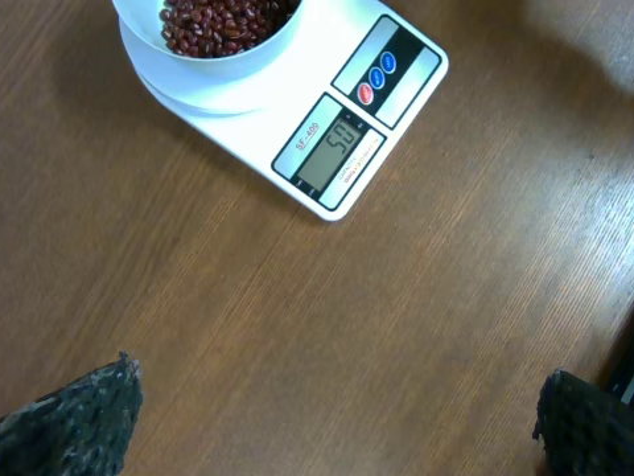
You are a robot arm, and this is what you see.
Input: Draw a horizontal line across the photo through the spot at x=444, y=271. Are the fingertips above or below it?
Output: Below
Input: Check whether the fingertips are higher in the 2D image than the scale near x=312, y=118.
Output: No
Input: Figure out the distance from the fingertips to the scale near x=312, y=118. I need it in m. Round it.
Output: Around 0.24 m
